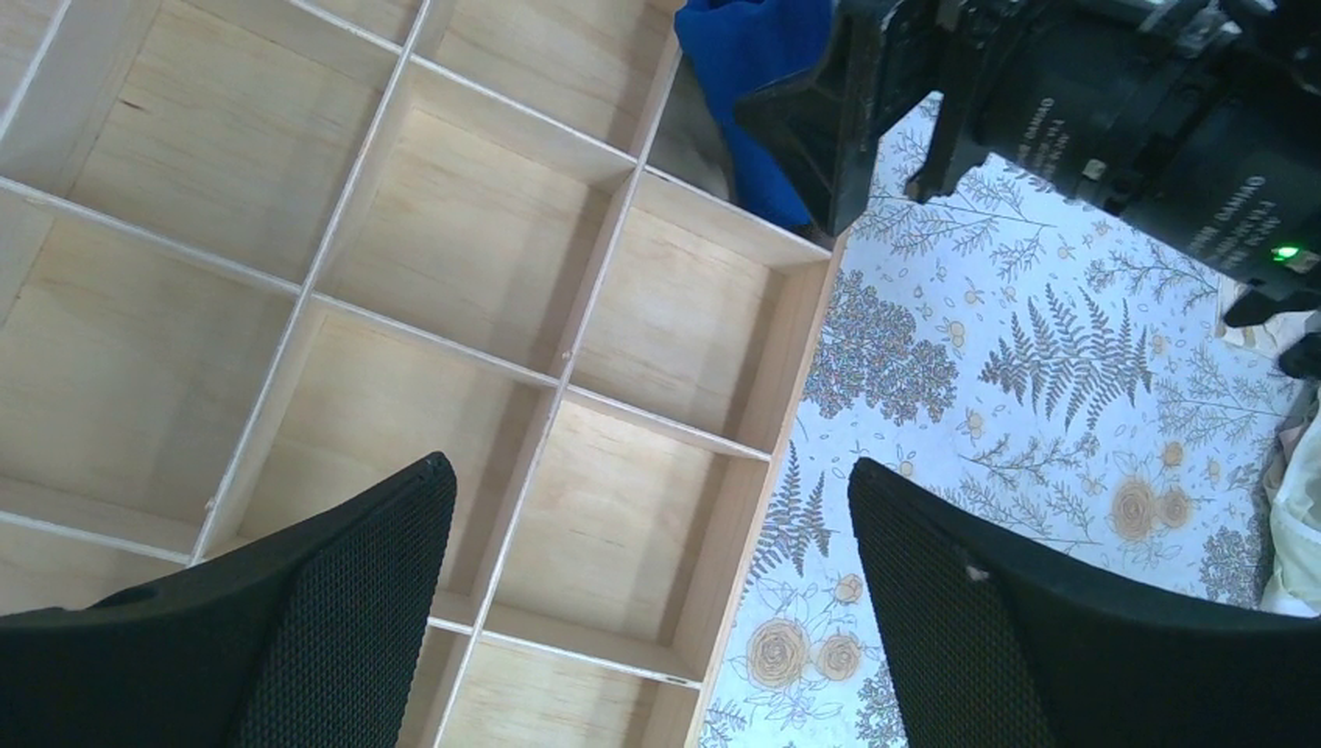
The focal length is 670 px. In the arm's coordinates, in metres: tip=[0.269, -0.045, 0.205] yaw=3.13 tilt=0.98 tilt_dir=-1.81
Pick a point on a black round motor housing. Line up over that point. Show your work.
Black round motor housing: at (1167, 136)
Spot straight below the gripper: (548, 446)
Gap right in the image: about 0.147 m
Gap up in the image: about 0.091 m
Image right, in the arm's axes = (cos(yaw), sin(yaw)) = (cos(3.13), sin(3.13)) = (-1.000, 0.012)
Image up, in the arm's axes = (-sin(yaw), cos(yaw)) = (-0.012, -1.000)
Move = gap right * image right + gap up * image up = 0.147 * (-1.000, 0.012) + 0.091 * (-0.012, -1.000) = (-0.148, -0.089) m
Target = tip + move = (0.269, -0.045) + (-0.148, -0.089) = (0.121, -0.134) m
Distance to move = sqrt((-0.148)^2 + (-0.089)^2) = 0.173 m
Already lined up (within 0.02 m)? 0.173 >= 0.02, so no
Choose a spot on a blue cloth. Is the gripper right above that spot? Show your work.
Blue cloth: at (750, 39)
Spot straight below the gripper: (548, 446)
Gap right in the image: about 0.081 m
Gap up in the image: about 0.181 m
Image right, in the arm's axes = (cos(yaw), sin(yaw)) = (cos(3.13), sin(3.13)) = (-1.000, 0.012)
Image up, in the arm's axes = (-sin(yaw), cos(yaw)) = (-0.012, -1.000)
Move = gap right * image right + gap up * image up = 0.081 * (-1.000, 0.012) + 0.181 * (-0.012, -1.000) = (-0.083, -0.180) m
Target = tip + move = (0.269, -0.045) + (-0.083, -0.180) = (0.186, -0.225) m
Distance to move = sqrt((-0.083)^2 + (-0.180)^2) = 0.198 m
Lined up (within 0.02 m)? 0.198 >= 0.02, so no
